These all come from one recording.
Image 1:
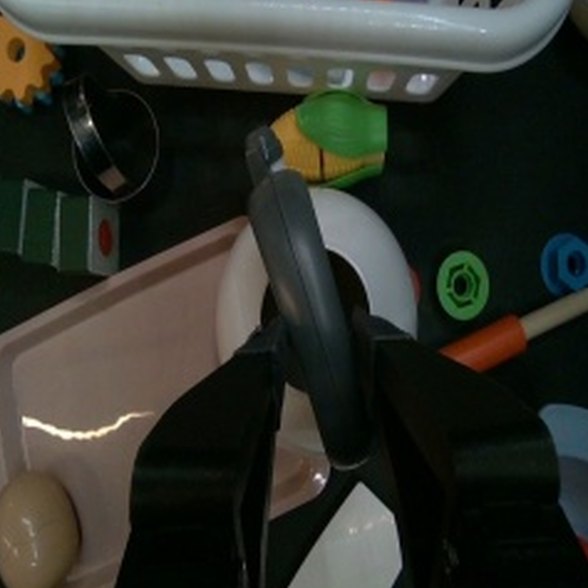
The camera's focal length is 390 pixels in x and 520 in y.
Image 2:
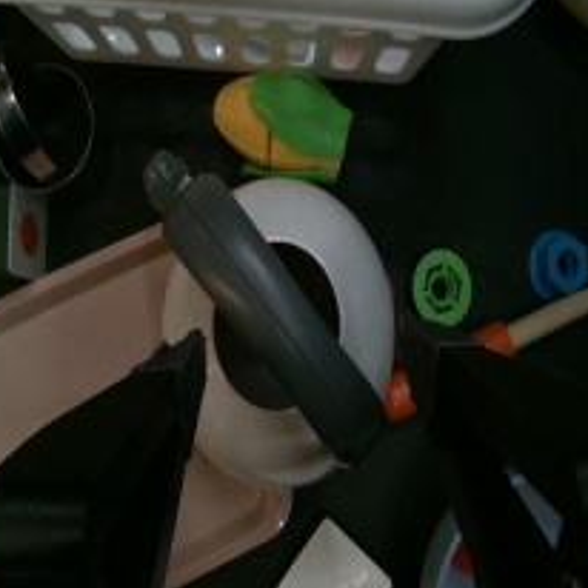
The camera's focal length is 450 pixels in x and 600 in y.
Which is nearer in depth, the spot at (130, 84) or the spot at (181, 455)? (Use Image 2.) In the comparison between the spot at (130, 84) and the spot at (181, 455), the closer to the camera is the spot at (181, 455).
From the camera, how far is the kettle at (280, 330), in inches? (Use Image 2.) The depth of the kettle at (280, 330) is 5.3 inches.
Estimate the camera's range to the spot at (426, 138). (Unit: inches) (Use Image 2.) In camera coordinates, the spot at (426, 138) has a depth of 10.5 inches.
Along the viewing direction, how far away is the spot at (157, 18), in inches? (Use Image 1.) The camera's distance to the spot at (157, 18) comes out to 6.3 inches.
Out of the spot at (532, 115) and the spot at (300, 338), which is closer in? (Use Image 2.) Comparing the spot at (532, 115) with the spot at (300, 338), the nearer to the camera is the spot at (300, 338).
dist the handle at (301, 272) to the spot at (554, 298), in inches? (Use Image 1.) The distance from the handle at (301, 272) to the spot at (554, 298) is 8.3 inches.
